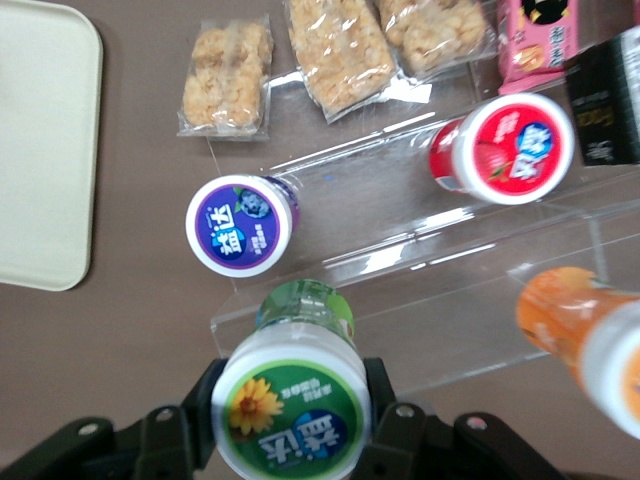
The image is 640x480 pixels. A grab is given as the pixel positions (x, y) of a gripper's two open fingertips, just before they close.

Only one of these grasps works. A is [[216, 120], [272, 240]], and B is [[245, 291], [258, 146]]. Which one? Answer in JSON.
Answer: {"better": "B", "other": "finger_hits_object"}

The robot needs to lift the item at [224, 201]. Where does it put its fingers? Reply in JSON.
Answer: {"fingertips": [[222, 161], [278, 277]]}

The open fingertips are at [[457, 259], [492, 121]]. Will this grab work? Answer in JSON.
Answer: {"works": false, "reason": "finger_hits_object"}

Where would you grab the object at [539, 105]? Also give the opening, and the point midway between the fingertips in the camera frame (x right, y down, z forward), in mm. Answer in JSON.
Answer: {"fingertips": [[487, 84], [501, 218]], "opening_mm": 77, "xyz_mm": [98, -50, 220]}

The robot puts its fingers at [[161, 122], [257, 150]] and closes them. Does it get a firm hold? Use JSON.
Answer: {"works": false, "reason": "off_balance"}

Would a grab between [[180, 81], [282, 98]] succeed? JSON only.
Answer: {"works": true}

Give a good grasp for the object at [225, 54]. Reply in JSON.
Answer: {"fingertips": [[182, 72], [281, 82]]}

